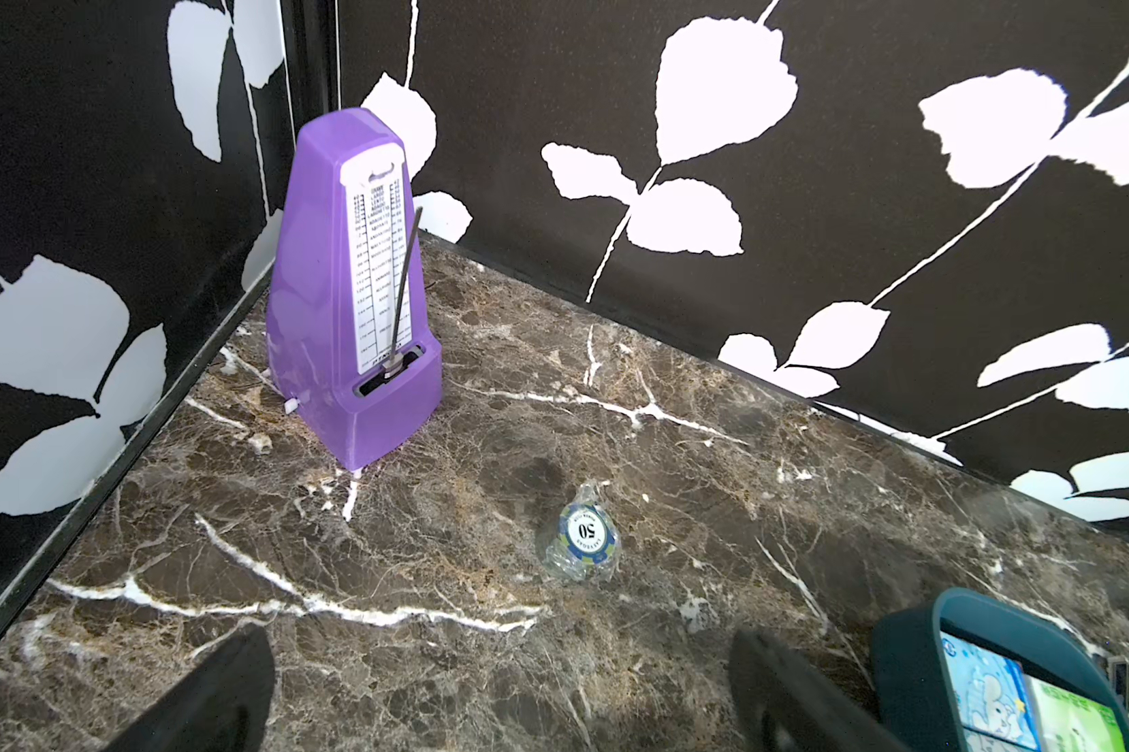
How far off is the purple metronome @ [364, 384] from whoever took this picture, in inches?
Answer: It's 11.5 inches away.
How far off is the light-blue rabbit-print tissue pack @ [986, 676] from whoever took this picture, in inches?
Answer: It's 12.6 inches away.
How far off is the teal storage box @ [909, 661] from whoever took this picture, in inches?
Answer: It's 12.9 inches away.
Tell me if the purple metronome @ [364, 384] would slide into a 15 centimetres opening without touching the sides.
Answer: Yes.
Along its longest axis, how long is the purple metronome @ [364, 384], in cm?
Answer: 19.9 centimetres or so.
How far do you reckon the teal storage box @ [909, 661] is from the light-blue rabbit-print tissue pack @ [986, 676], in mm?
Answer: It's about 48 millimetres.
